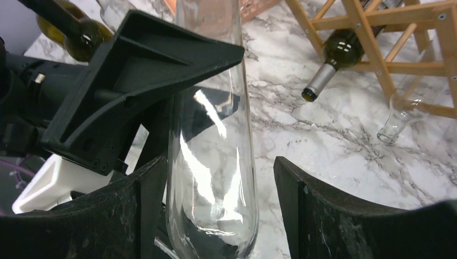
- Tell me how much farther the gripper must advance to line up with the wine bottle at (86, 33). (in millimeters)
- 262 mm
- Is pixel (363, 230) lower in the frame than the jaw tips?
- yes
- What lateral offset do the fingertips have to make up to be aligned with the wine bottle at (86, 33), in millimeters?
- left: 215 mm
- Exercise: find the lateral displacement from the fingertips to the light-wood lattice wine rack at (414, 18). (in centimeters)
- right: 25 cm
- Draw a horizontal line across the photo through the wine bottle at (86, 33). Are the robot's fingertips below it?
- yes
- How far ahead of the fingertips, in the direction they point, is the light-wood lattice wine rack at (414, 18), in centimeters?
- 22 cm
